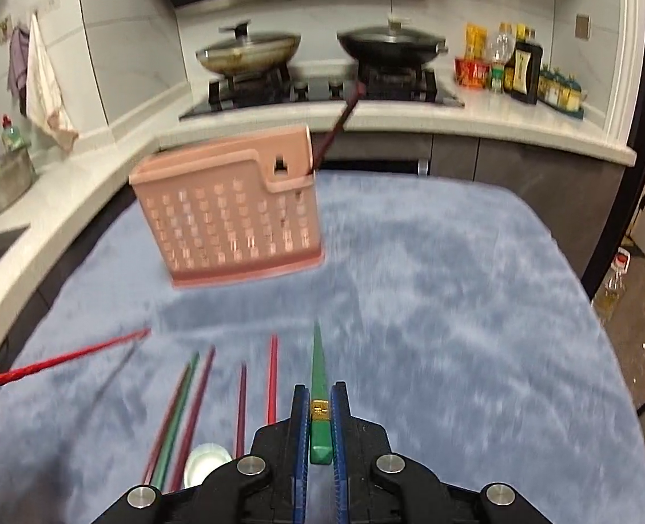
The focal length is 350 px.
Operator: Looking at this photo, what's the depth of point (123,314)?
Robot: Around 36.9 centimetres.
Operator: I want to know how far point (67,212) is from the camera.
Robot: Around 51.3 centimetres.
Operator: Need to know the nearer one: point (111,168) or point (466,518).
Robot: Point (466,518).
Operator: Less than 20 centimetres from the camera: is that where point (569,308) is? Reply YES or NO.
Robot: NO.
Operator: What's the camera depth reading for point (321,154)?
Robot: Around 32.8 centimetres.
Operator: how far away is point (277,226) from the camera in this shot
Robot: Around 37.0 centimetres.
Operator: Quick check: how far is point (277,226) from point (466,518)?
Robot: Around 33.7 centimetres.
